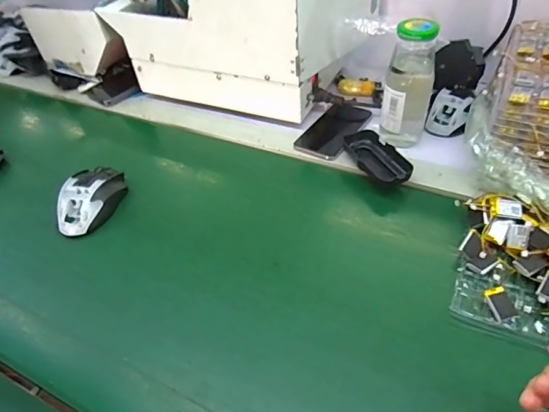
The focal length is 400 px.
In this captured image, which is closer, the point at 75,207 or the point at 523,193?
the point at 523,193

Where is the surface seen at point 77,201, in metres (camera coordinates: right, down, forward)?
(-0.259, -0.006, 0.527)

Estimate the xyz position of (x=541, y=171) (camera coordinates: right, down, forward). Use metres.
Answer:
(0.303, -0.039, 0.453)

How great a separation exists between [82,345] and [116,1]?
1.903ft

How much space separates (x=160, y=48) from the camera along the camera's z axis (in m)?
0.66

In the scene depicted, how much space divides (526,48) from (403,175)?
0.25 m

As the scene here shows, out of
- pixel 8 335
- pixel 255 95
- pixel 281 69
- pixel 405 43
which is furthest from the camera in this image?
pixel 255 95

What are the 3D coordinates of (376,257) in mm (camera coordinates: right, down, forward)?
(116, 58, 454)

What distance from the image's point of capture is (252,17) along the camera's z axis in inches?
21.71

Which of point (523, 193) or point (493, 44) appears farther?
point (493, 44)

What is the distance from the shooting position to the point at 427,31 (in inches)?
19.19

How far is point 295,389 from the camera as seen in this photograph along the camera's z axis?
0.35 meters

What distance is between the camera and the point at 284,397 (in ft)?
1.15

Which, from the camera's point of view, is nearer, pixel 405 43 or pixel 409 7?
pixel 405 43

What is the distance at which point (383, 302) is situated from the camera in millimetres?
411

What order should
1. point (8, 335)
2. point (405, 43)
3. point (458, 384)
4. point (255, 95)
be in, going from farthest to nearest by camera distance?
1. point (255, 95)
2. point (405, 43)
3. point (8, 335)
4. point (458, 384)

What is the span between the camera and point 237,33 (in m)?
0.58

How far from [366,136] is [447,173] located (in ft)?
0.40

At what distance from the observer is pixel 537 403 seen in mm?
262

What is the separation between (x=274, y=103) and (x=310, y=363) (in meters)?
0.40

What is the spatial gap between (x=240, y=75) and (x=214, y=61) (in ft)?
0.15

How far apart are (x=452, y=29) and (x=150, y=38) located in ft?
1.64

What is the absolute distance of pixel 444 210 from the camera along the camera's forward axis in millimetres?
519
